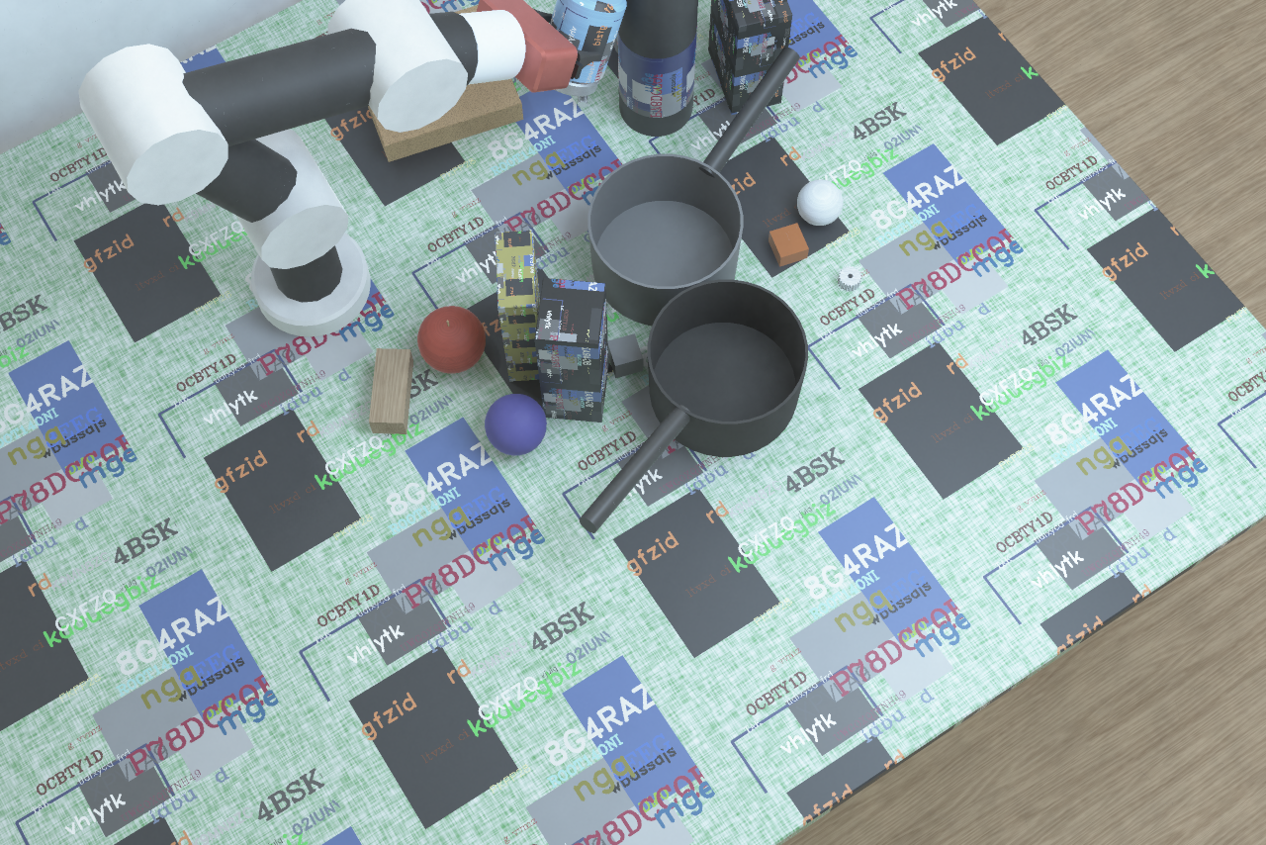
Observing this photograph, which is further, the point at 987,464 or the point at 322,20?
the point at 322,20

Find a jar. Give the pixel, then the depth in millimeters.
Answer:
(588, 36), 1836 millimeters

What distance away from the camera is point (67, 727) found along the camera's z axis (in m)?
1.800

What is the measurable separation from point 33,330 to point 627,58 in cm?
73.2

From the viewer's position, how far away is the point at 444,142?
207.5cm

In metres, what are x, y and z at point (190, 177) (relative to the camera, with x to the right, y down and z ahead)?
(-0.406, -0.225, 1.622)

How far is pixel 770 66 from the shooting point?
6.506 ft

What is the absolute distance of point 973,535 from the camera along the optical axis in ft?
6.168

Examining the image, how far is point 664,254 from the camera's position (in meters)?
2.014

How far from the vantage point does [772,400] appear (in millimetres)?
1940

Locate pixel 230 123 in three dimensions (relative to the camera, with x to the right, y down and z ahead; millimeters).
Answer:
(-368, -274, 1618)

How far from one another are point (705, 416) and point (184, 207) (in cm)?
65.6

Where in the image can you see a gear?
(850, 278)

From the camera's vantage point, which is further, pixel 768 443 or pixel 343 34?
pixel 768 443

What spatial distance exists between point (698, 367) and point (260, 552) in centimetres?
51.5

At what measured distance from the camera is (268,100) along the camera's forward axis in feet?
5.349

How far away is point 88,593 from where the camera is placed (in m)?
1.857

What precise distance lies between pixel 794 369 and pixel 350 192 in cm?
55.8

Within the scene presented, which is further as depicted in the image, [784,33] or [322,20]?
[322,20]
